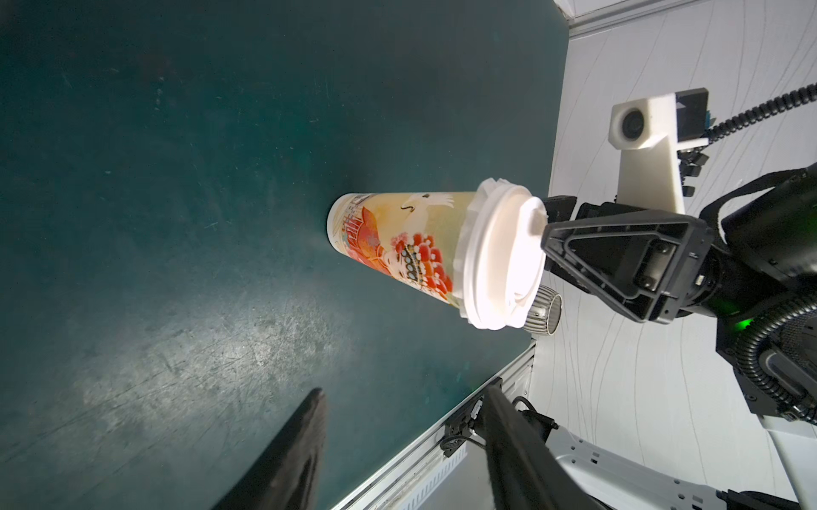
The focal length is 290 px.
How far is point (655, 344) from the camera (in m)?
0.591
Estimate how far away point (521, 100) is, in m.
0.502
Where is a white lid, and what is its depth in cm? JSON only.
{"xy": [500, 256], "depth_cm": 15.3}
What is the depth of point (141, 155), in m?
0.177
